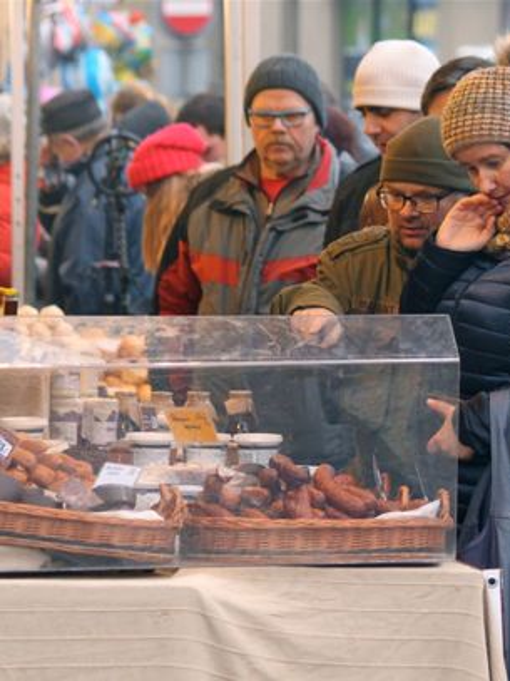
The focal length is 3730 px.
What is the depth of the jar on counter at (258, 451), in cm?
725.2
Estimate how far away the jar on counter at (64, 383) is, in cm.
716.3
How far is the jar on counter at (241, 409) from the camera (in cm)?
726.7
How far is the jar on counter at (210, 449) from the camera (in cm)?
725.2
